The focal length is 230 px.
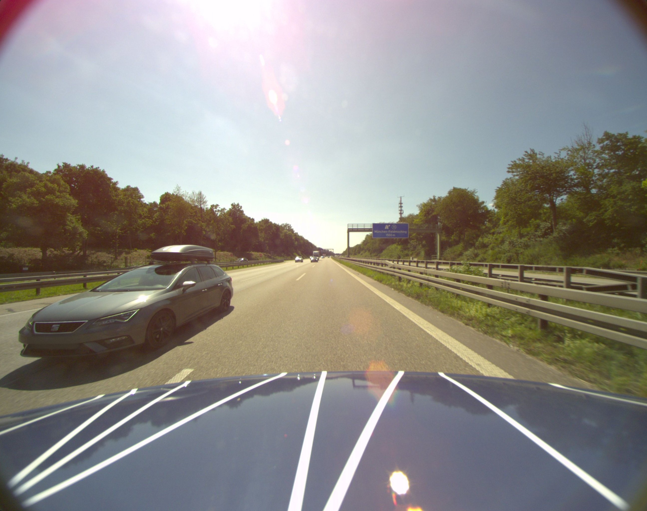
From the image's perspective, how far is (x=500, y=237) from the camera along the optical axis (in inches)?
1492

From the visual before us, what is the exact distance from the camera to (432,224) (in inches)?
2321

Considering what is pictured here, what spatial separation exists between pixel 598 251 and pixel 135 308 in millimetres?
37147

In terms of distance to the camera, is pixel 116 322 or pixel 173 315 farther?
pixel 173 315

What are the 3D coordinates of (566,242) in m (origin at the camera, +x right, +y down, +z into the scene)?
(28.24, -1.80, 26.60)

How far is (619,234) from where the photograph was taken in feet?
73.8

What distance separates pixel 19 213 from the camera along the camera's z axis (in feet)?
86.8

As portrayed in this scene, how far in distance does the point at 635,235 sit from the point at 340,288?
103 feet

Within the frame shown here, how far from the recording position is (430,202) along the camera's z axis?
61542mm

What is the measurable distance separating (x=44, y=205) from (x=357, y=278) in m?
39.1

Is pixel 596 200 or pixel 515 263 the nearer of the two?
pixel 596 200

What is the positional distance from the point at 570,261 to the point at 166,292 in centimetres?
3524

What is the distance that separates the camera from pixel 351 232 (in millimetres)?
50966

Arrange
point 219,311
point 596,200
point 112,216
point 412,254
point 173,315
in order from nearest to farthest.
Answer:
point 173,315, point 219,311, point 596,200, point 112,216, point 412,254

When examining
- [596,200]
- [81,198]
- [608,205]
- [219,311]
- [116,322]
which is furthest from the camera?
[81,198]

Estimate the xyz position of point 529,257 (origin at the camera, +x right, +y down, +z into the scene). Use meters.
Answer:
(26.52, -0.11, 29.48)

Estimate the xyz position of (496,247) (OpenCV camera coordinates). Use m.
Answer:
(28.47, -1.74, 37.63)

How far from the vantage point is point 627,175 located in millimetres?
22765

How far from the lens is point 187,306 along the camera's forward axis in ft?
15.4

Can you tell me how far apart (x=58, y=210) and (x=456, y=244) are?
67.3 metres

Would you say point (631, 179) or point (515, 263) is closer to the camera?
point (631, 179)

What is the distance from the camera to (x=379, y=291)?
33.3 ft

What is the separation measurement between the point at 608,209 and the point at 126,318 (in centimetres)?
3694
